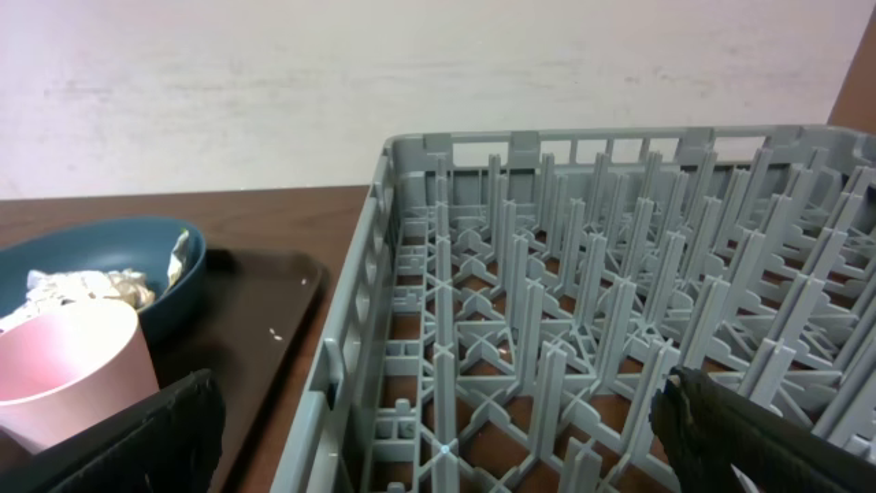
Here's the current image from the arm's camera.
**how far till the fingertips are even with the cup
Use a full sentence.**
The fingertips would come level with the cup after a forward move of 84 mm.

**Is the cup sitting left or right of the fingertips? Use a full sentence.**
Compared with the jaws, the cup is off to the left.

